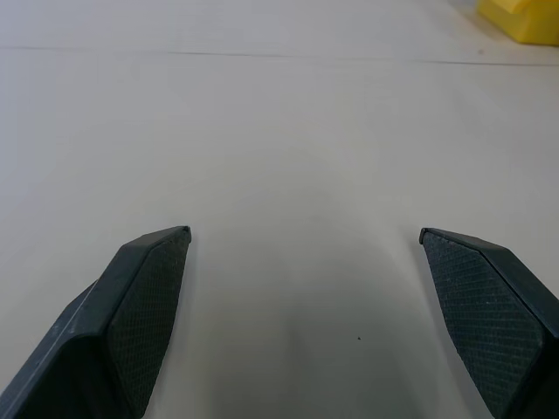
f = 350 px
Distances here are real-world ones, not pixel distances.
I'm wondering how far pixel [189, 276] is from pixel [338, 401]. Roughly 53 millimetres in a straight line.
I'm wondering how far pixel [438, 230] is from pixel [144, 329]. Roughly 77 millimetres in a straight line.
I'm wondering how far pixel [245, 318] is from pixel [286, 371]. Roughly 18 millimetres in a straight line.
camera distance: pixel [144, 329] less than pixel [189, 276]? Yes.
Are the camera and pixel [286, 371] less than 160 millimetres apart? Yes.
please estimate depth for pixel [438, 230] Depth: 94 millimetres.
I need to know: is pixel [338, 401] over 64 millimetres from the camera? Yes.
